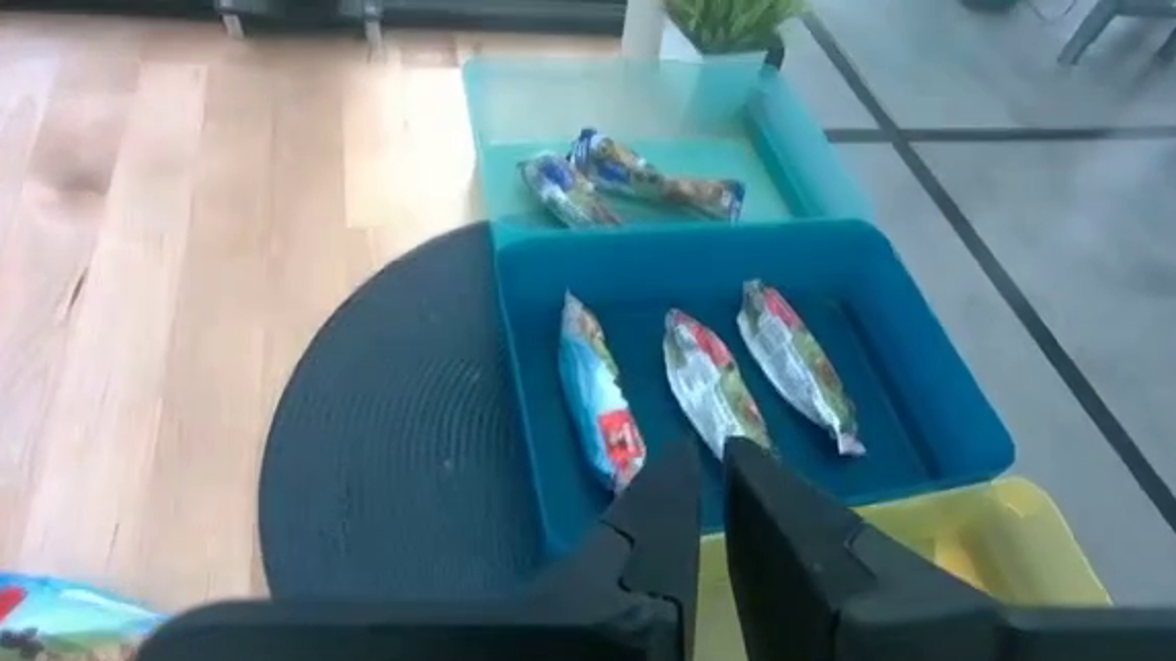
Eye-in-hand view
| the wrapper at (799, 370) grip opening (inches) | 1.5 |
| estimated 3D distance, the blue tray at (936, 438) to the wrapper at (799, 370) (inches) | 3.7 |
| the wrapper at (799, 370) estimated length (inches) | 5.3 |
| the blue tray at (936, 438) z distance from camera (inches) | 16.2 |
